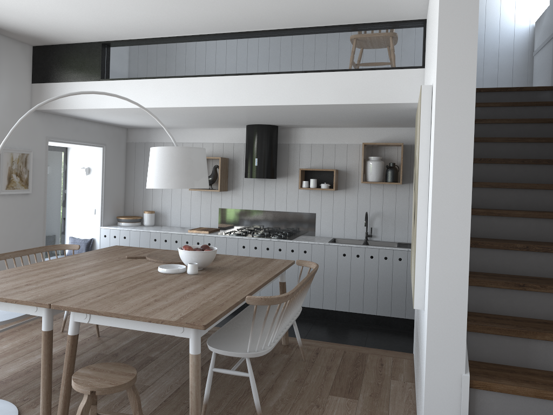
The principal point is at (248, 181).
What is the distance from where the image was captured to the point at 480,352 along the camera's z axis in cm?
249

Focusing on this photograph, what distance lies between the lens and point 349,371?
3718 millimetres

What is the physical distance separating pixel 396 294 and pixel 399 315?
234 millimetres

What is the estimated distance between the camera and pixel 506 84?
5.47 m

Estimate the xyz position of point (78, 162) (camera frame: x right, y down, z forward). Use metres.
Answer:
(-2.36, -0.27, 6.62)

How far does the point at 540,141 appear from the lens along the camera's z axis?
3.85m

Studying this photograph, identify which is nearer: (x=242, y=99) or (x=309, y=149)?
(x=242, y=99)

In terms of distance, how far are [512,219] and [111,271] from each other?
2849mm

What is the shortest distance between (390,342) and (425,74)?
268cm

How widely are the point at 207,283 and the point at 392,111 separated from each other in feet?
8.05

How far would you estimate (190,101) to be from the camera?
4.63 m

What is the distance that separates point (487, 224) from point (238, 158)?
147 inches

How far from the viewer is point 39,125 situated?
17.6 feet

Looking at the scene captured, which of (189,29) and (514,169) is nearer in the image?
(514,169)

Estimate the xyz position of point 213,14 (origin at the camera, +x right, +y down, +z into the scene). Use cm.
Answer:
(-30, -141, 402)

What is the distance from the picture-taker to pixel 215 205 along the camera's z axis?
21.6 feet

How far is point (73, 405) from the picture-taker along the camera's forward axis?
304 centimetres

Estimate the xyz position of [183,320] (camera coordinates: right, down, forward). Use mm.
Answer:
(-329, 705, 2425)

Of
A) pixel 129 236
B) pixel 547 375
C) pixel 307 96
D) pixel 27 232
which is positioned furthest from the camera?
pixel 129 236

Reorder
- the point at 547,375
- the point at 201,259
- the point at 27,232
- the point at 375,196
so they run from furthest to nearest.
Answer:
the point at 375,196 > the point at 27,232 > the point at 201,259 > the point at 547,375

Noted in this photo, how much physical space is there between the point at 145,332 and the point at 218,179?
8.54 feet

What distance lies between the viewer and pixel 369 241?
5843 mm

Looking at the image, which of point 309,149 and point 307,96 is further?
point 309,149
